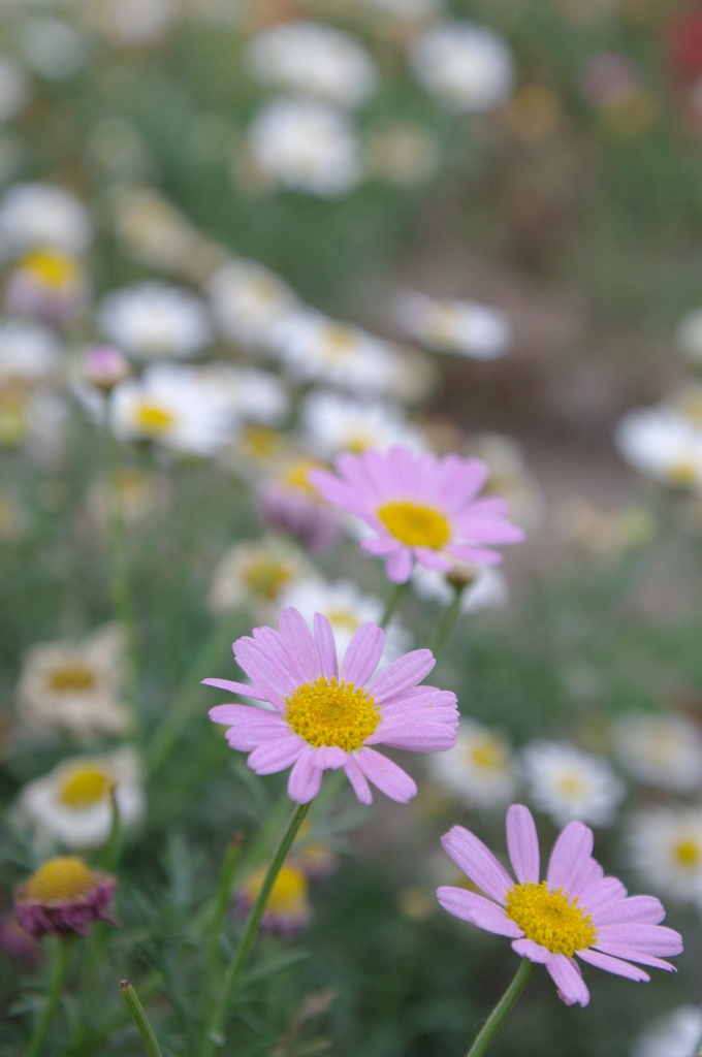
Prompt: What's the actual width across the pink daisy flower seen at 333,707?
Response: 36 mm

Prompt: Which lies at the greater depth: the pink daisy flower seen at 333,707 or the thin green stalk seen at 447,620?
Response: the thin green stalk

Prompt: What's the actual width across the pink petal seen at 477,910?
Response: 4 mm

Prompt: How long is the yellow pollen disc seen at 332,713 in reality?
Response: 13 mm

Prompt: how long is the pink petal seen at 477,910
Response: 13 mm

